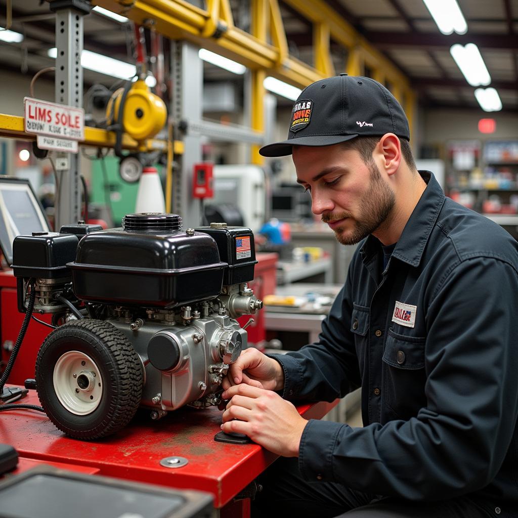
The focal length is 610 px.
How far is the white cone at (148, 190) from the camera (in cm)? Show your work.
Endpoints: (150, 166), (150, 213)
True size: about 17.5 cm
Size in pixels = 213 - 166 = 47 px
Distance = focal length * true size / size in pixels = 610 * 17.5 / 47 = 227.1 cm
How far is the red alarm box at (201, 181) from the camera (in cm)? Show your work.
Endpoints: (203, 162), (203, 199)
True size: about 17.6 cm
Size in pixels = 199 - 162 = 37 px
Distance = focal length * true size / size in pixels = 610 * 17.6 / 37 = 290.2 cm
